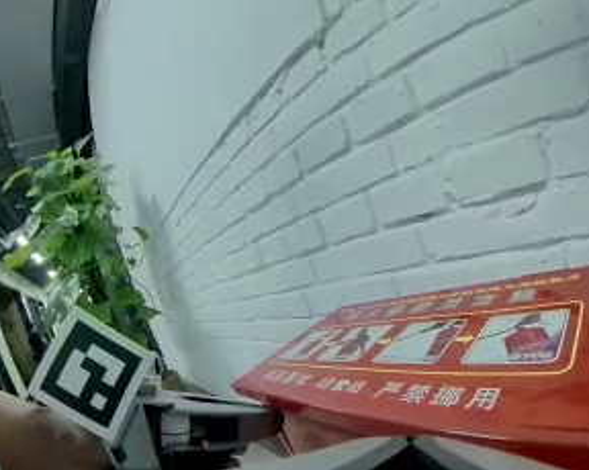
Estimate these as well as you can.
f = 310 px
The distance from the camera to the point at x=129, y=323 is 142.0 centimetres.
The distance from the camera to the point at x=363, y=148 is 41.6 centimetres.
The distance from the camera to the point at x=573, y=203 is 21.1 centimetres.
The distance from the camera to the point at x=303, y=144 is 51.4 centimetres.
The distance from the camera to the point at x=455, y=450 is 7.2 centimetres.
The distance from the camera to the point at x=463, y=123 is 29.4 centimetres.
